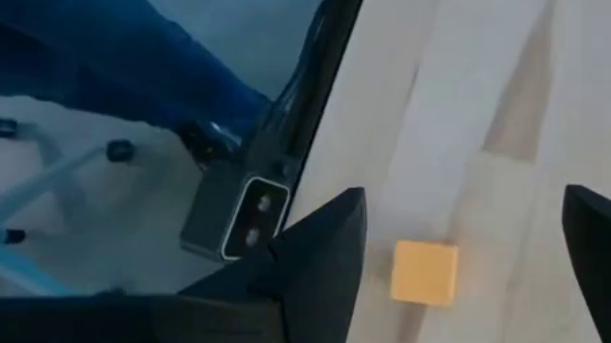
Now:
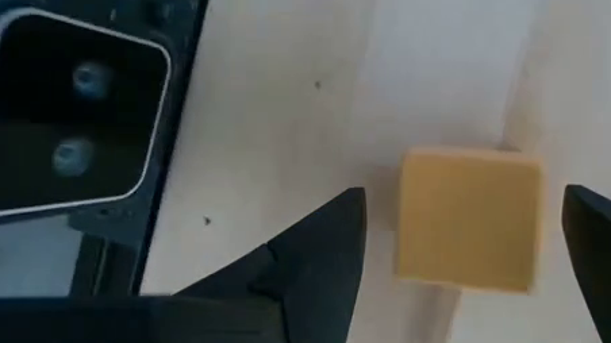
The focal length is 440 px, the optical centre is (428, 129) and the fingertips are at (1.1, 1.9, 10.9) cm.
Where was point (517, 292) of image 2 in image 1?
[443, 305]
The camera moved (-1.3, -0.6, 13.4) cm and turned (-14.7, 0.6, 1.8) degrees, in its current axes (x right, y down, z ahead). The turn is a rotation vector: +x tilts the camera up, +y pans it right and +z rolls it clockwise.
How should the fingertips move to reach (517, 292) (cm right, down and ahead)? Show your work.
Same point in image 1: (443, 305)
Lens distortion: small
With the camera's turn undone = (443, 305) rotated by (14.7, -0.6, -1.8) degrees = (441, 183)
Parallax in y = 183 − 292 = -109 px
Pixels from centre = 183 − 129 = 54 px
Depth = (focal length × move down − pixels from centre × move ahead) / parallax = (440 × (-0.6) − 54 × 13.4) / (-109) = (-264 − 723.6) / (-109) = -987.6 / (-109) = 9.1 cm
Right of the camera = (x − centre x) × depth / focal length = (517 − 428) × 9.1 / 440 = 1.8 cm
Down from the camera = (y − centre y) × depth / focal length = (292 − 129) × 9.1 / 440 = 3.4 cm
Offset = (right, down, depth) − fingertips = (1.8, 3.4, 9.1) − (1.1, 1.9, 10.9) = (0.7, 1.5, -1.8) cm
Between the fingers? yes
